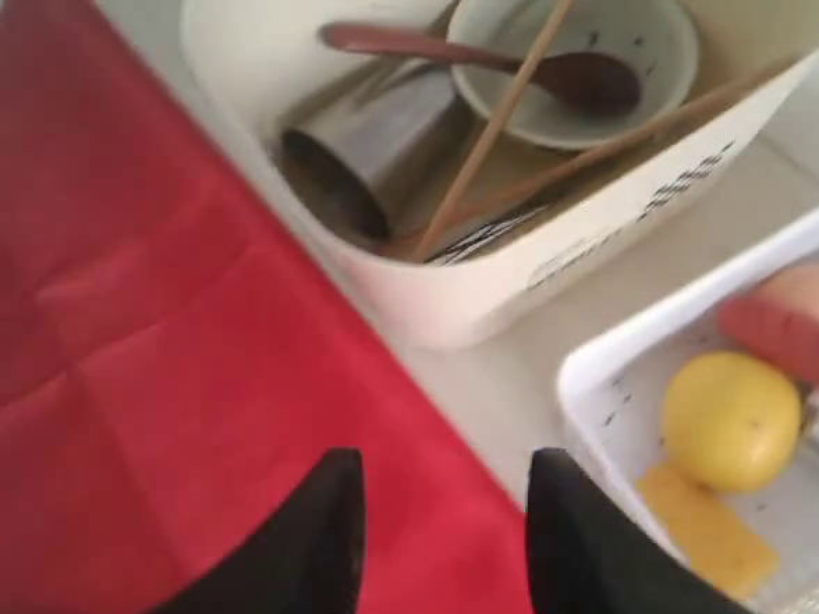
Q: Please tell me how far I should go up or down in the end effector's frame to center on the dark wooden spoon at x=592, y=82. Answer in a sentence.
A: The up/down move of the end effector in its own frame that lines it up with the dark wooden spoon at x=592, y=82 is 0.057m up.
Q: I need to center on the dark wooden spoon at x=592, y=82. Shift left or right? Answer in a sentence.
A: Measured against the claw, the dark wooden spoon at x=592, y=82 lies right.
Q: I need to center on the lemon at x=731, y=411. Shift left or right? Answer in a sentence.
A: Measured against the claw, the lemon at x=731, y=411 lies right.
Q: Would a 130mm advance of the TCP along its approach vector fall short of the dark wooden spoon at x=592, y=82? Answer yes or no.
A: Yes.
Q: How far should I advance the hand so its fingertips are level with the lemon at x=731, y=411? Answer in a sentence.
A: Projected onto the approach axis, the distance from the fingertips to the lemon at x=731, y=411 comes to 0.155m.
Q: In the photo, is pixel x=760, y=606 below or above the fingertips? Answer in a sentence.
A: Pixel x=760, y=606 appears below the fingertips in the photo.
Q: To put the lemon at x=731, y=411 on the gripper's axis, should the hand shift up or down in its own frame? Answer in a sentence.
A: For pointing at the lemon at x=731, y=411, the required vertical shift in the tool frame is down.
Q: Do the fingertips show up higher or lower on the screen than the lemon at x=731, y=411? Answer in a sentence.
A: The fingertips are lower in the shot.
